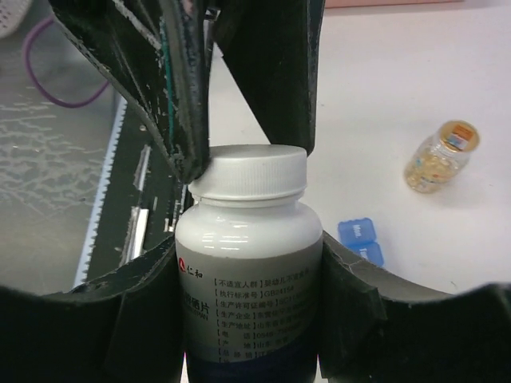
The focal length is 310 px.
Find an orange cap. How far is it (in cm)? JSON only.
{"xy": [459, 136], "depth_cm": 30.7}
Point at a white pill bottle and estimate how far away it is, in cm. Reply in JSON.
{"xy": [248, 271], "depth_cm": 8.7}
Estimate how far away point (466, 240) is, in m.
0.357
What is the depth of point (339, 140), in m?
0.428
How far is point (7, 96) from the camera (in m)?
0.525
